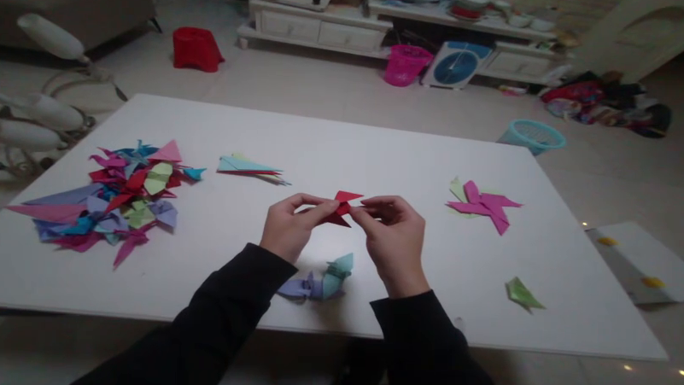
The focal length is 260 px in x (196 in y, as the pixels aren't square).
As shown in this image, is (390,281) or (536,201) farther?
(536,201)

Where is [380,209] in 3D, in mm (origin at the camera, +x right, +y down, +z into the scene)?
(46, 28, 342)

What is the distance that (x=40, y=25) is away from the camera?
0.662m

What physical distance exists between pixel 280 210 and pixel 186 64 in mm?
1765

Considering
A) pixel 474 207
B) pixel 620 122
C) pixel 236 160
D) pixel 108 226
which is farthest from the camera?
pixel 620 122

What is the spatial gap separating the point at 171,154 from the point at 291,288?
434 mm

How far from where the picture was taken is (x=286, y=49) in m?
1.762

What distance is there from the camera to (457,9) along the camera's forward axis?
157.5 centimetres

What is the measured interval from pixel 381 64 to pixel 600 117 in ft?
5.462

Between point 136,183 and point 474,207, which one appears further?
point 474,207

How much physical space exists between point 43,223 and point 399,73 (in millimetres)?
2000

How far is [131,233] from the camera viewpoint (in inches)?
16.13

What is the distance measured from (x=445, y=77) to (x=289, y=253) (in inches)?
80.30

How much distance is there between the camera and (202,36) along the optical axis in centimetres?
139.9

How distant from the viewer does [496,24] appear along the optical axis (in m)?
1.637

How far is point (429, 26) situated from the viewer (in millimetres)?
1681

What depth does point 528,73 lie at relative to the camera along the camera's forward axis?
1.979m

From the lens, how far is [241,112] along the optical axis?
2.089ft

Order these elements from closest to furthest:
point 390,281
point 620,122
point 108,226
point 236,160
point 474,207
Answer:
point 390,281 → point 108,226 → point 236,160 → point 474,207 → point 620,122

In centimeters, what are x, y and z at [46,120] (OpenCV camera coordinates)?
(-82.0, -26.3, 64.6)

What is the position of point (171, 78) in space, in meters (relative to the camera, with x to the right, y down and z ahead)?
(-1.022, -0.893, 1.463)

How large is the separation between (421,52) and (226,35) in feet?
4.343
